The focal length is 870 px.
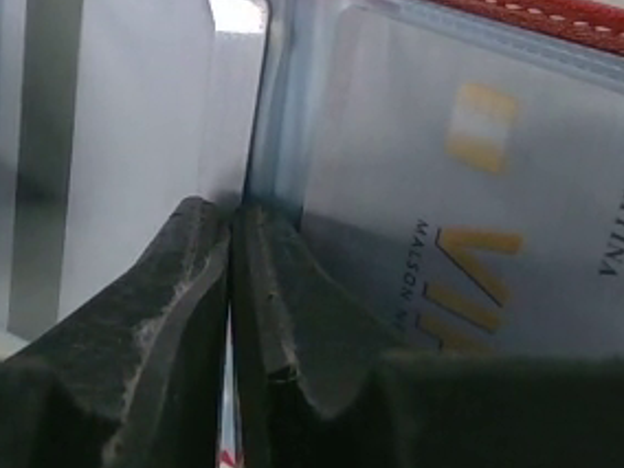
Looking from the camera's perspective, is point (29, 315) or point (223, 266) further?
point (29, 315)

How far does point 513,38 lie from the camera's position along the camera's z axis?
113 mm

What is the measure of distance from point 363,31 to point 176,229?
0.040m

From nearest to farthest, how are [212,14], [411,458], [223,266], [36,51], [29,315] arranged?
[411,458] < [223,266] < [212,14] < [36,51] < [29,315]

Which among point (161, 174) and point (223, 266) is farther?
point (161, 174)

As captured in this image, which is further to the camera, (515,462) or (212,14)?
(212,14)

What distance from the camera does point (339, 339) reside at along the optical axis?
0.084m

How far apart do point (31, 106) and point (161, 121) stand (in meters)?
0.032

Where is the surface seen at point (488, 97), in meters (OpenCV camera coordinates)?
(0.025, -0.019, 0.118)

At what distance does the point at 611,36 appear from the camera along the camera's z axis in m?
0.110

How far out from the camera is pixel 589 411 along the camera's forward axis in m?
0.032

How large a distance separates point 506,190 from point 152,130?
0.063m

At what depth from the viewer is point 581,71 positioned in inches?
4.34

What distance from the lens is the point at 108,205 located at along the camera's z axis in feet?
0.523

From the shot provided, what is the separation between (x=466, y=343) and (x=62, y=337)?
0.067 meters

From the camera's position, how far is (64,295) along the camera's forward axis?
17.3cm

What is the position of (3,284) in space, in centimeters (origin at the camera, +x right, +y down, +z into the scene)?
(-6.6, 1.1, 18.2)

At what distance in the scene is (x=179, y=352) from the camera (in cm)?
8.0

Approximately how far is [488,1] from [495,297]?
4.2 cm

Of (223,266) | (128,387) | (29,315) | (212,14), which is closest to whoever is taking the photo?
(128,387)

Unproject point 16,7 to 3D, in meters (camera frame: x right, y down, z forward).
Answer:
(-0.056, -0.043, 0.155)

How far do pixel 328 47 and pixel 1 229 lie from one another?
0.290ft

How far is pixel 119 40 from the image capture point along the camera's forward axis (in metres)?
0.146
